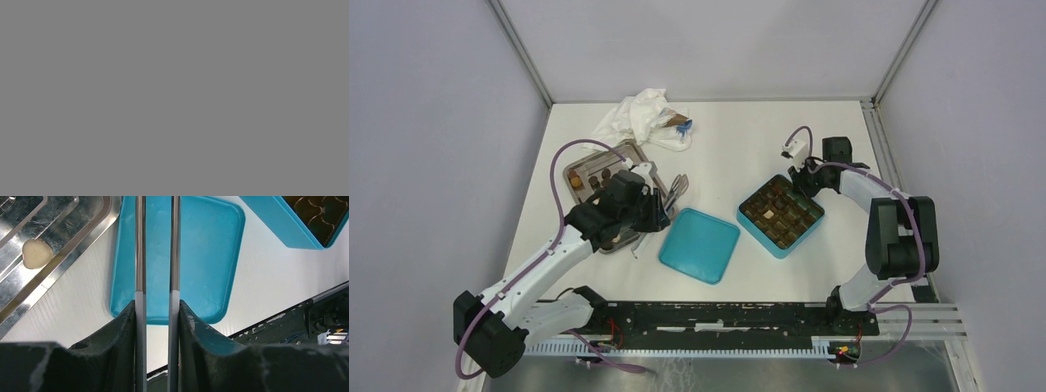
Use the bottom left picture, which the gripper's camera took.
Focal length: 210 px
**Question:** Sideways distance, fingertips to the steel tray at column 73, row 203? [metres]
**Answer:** left: 0.096

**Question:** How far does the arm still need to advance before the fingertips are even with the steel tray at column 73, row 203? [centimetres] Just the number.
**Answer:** 13.5

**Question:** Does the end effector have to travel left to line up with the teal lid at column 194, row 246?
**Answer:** nope

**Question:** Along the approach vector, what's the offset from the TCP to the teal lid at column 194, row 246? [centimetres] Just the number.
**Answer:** 14.3

